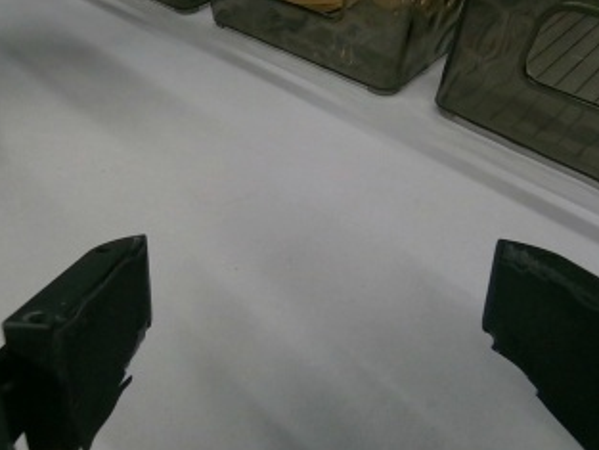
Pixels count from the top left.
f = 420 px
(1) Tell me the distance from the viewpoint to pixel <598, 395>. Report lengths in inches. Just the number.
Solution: 2.7
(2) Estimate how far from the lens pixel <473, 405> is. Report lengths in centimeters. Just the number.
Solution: 12.3
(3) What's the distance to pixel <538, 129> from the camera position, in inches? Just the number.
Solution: 7.4
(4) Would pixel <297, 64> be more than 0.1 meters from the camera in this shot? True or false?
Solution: true
